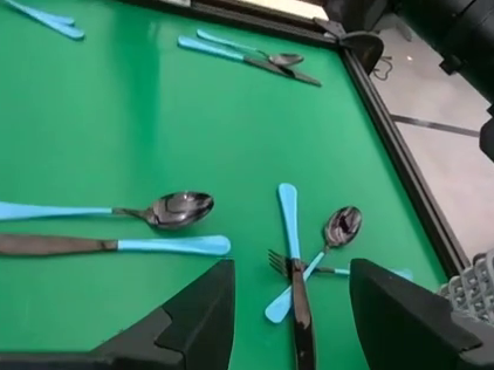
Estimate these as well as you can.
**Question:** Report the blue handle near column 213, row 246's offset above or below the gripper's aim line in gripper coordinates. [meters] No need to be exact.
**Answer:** Down by 0.10 m.

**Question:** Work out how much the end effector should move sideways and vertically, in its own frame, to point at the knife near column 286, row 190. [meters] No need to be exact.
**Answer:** Right by 0.02 m, down by 0.08 m.

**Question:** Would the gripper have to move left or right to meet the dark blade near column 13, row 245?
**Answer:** Left.

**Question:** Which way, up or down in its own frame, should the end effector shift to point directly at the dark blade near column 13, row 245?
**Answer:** Down.

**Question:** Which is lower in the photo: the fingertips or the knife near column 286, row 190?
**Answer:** The fingertips.

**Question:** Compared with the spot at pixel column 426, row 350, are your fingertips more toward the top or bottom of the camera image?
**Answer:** Top.

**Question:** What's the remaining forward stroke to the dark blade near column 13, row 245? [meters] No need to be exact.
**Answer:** 0.17 m.

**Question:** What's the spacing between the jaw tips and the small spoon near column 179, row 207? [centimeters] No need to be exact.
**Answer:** 26 cm.

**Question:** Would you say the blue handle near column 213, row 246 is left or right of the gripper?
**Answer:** Left.

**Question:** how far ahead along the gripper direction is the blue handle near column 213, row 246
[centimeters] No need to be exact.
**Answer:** 23 cm.

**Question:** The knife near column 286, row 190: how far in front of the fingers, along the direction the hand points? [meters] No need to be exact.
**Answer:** 0.31 m.

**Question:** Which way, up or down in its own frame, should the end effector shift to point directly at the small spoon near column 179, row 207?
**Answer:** Down.

